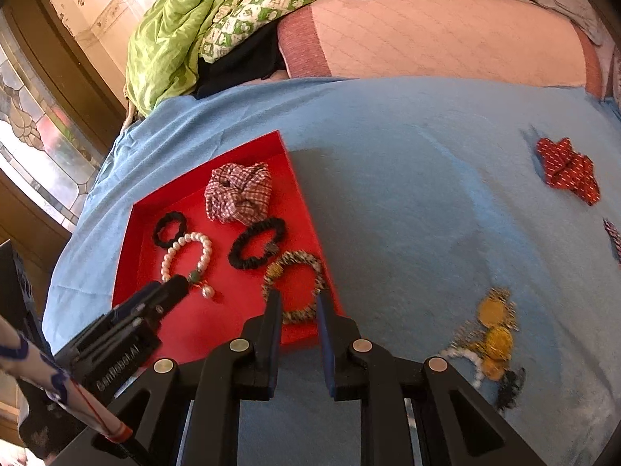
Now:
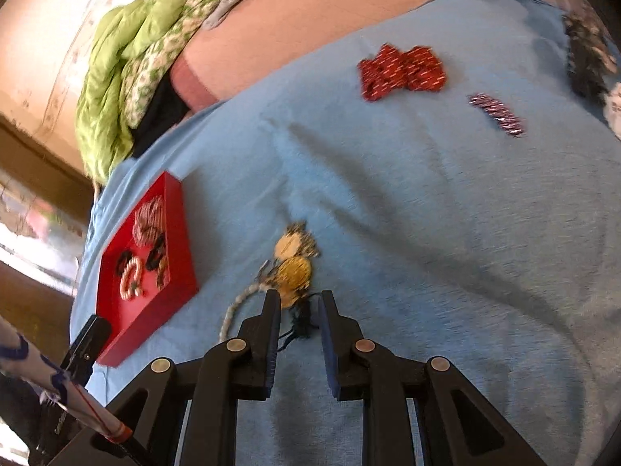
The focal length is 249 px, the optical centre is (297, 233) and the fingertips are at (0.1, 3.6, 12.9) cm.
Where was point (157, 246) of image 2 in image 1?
[254, 234]
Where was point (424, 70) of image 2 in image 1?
[592, 185]
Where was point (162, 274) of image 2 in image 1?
[273, 286]
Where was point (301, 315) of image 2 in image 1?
[507, 387]
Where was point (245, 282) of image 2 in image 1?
[441, 341]
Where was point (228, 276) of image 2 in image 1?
[415, 328]
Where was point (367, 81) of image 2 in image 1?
[554, 167]
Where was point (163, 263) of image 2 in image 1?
[277, 269]
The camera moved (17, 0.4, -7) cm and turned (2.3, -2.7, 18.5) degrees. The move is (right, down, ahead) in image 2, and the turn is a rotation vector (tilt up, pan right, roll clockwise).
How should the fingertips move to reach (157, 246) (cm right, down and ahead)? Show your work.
Same point in image 1: (254, 234)
Lens distortion: too large to triangulate
Depth ~ 31.0 cm
Right of the camera ~ -19.7 cm
Down from the camera ~ 1.9 cm
Offset = (right, down, depth) - fingertips = (-19.7, 1.9, 31.0) - (0.1, 3.6, 12.9) = (-19.8, -1.7, 18.1) cm
Between the fingers? no
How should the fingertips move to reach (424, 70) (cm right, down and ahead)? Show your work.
Same point in image 1: (592, 185)
Lens distortion: too large to triangulate
Depth ~ 16.8 cm
Right of the camera ~ 11.6 cm
Down from the camera ~ -14.8 cm
Offset = (right, down, depth) - fingertips = (11.6, -14.8, 16.8) - (0.1, 3.6, 12.9) = (11.5, -18.4, 3.9) cm
Between the fingers? no
